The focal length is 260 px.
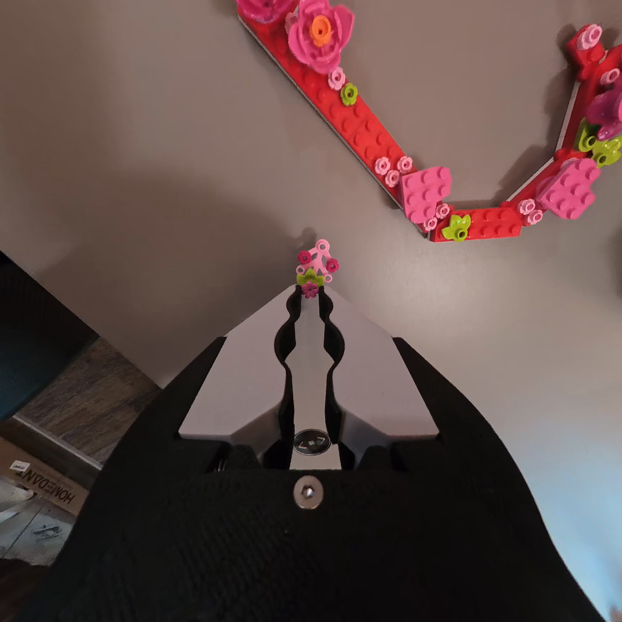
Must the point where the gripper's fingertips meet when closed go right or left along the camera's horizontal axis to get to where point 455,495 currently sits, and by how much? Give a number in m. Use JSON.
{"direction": "right", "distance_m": 0.030}

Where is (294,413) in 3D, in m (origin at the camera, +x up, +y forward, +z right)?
(-0.085, 0.216, -0.013)

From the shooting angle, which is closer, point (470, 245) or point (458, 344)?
point (470, 245)

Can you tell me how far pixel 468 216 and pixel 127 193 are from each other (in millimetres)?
181

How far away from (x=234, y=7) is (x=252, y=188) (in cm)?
6.9

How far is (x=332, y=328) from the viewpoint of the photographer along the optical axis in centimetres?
10.2

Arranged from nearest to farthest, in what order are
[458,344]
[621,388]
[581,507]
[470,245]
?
[470,245] < [458,344] < [621,388] < [581,507]

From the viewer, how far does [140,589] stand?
0.039m

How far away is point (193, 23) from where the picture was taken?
4.37 inches

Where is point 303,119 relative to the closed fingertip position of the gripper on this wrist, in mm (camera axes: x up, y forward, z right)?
(80, -26, -3)

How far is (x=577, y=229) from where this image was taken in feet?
0.512

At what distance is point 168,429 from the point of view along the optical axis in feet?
0.215

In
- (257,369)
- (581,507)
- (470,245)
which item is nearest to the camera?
(257,369)

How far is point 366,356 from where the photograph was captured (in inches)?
3.45

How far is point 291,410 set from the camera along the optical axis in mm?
196

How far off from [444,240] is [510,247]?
1.95 inches

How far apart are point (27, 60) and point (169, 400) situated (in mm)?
164

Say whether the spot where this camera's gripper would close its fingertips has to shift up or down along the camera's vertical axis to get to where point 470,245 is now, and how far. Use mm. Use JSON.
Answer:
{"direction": "up", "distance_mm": 26}

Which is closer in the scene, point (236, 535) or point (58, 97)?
point (236, 535)

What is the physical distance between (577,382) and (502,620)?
25.8 centimetres

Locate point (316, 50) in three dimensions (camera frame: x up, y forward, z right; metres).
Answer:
(0.100, 0.100, 0.002)

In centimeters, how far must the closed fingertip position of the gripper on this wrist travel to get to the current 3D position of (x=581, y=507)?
43.3

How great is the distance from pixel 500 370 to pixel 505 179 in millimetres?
139

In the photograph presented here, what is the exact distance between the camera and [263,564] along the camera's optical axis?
41 mm

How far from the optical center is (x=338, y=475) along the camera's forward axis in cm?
5.3

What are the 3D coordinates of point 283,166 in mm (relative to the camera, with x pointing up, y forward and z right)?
(76, 136, -14)

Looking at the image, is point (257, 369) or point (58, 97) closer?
point (257, 369)
